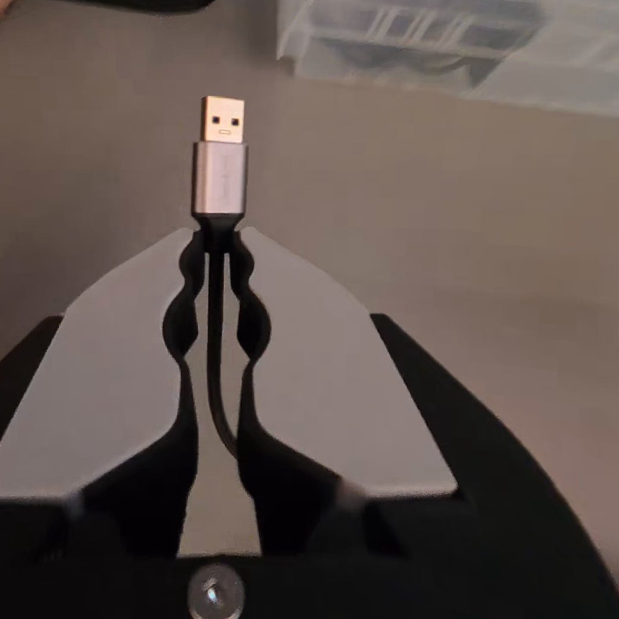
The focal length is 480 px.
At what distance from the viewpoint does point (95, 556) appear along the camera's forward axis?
0.06 metres

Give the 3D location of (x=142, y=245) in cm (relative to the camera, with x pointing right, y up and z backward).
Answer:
(-10.8, 4.2, -28.4)

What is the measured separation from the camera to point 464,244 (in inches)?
13.74

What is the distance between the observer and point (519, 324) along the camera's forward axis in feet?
1.13

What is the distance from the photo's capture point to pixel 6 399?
71 millimetres

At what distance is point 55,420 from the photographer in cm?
7.0

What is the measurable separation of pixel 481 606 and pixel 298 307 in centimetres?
5.6

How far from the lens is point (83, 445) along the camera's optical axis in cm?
6.8

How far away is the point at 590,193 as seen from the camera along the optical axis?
0.39 m

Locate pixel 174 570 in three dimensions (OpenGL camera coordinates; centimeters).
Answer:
(-1.6, -2.8, -5.4)

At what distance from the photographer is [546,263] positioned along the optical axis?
363 mm

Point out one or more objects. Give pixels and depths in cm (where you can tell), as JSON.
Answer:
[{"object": "USB cable", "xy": [216, 339]}, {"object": "silver plug", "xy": [222, 160], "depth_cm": 13.0}, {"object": "clear plastic box", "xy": [487, 11]}, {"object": "grey table", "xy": [425, 277], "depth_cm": 33.5}]
